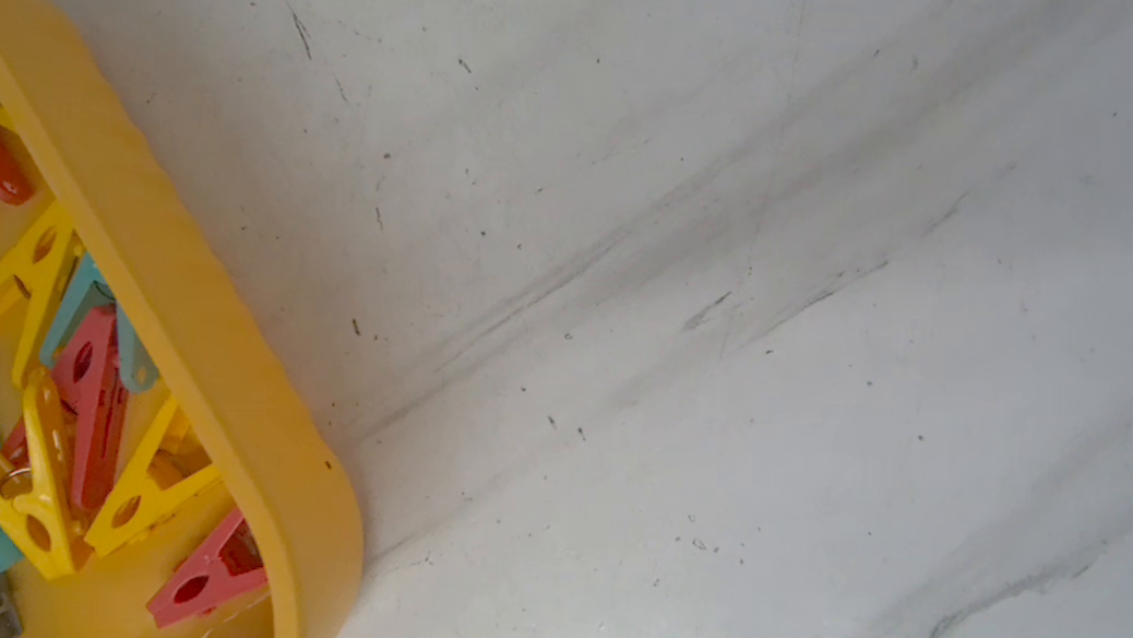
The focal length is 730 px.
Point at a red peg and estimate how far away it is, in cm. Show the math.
Position in the image: (91, 374)
Endpoints: (82, 322), (106, 498)
Size in pixels = √((106 - 82)² + (498 - 322)²) = 178 px
Real size ≈ 5.1 cm
Depth = focal length × real size / size in pixels = 730 × 5.1 / 178 = 20.9 cm
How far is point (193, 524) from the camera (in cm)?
22.5
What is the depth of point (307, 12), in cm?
22.6
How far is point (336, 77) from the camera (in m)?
0.225
